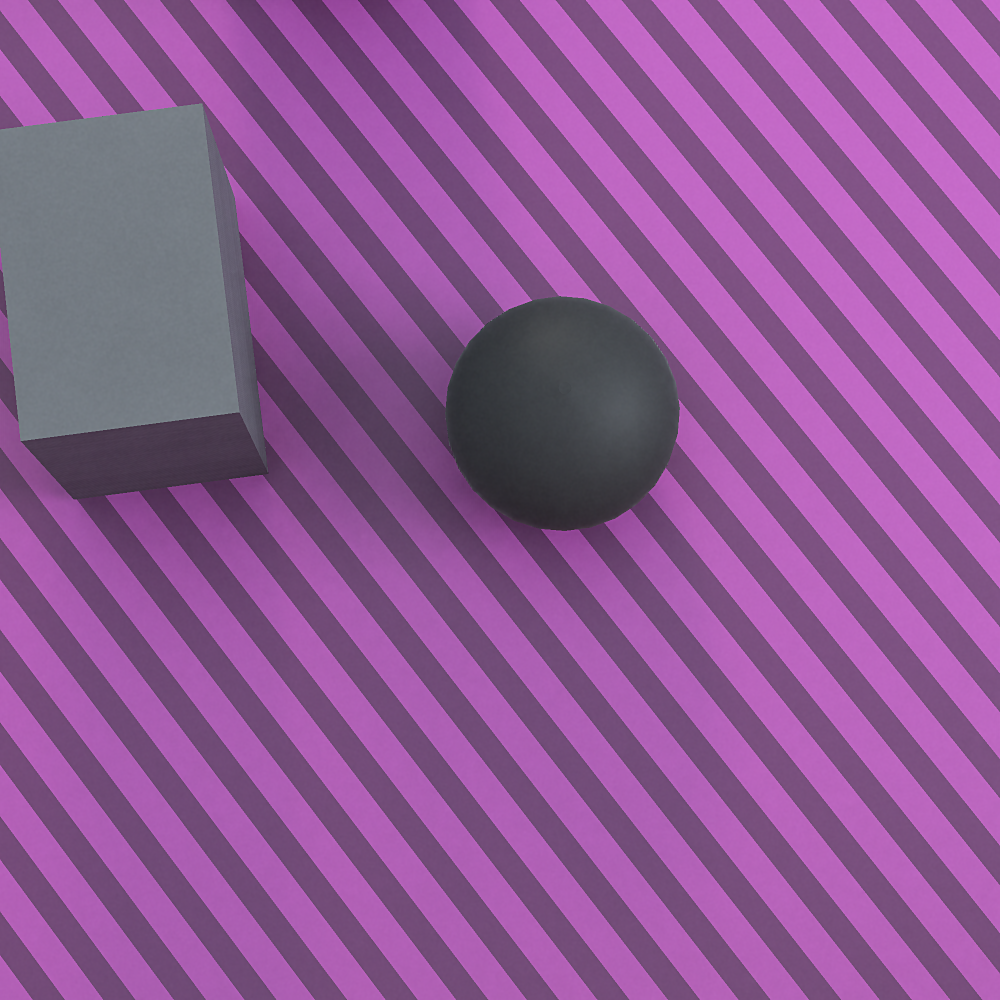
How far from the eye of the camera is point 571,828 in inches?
19.24

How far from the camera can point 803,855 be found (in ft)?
1.601

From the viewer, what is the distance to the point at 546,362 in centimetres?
46.1

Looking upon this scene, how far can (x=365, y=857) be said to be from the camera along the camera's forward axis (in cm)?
48.8

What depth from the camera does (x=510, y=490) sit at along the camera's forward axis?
0.468 metres

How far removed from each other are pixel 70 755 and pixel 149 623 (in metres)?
0.029

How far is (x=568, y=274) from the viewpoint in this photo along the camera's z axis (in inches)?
19.97

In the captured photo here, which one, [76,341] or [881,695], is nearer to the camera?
[76,341]

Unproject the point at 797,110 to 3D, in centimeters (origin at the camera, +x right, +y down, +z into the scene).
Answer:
(5.8, -7.6, 51.3)

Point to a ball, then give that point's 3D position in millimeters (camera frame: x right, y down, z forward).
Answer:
[562,413], at (11, -15, 459)

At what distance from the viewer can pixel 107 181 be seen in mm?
452

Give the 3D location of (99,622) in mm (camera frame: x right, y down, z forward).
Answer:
(-75, 23, 496)

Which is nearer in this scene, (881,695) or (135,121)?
(135,121)

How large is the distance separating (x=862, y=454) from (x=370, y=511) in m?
0.094

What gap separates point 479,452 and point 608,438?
2.4 cm

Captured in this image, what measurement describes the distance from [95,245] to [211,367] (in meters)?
0.029

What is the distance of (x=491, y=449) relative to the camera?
0.465 metres
